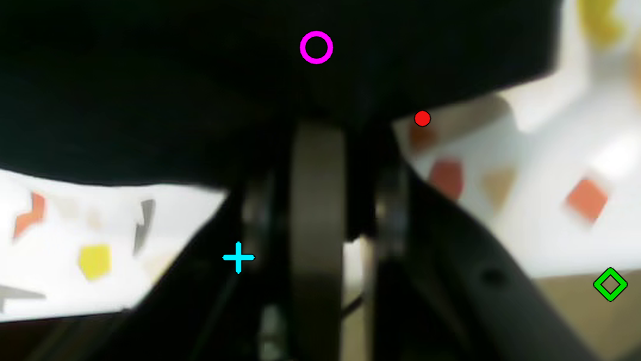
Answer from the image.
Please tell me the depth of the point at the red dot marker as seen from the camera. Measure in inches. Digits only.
5.1

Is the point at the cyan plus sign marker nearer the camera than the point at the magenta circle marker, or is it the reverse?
point at the cyan plus sign marker

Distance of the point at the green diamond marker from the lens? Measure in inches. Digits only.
5.4

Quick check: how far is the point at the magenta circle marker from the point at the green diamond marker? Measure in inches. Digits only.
3.1

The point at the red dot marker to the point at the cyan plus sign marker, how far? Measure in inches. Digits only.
2.2

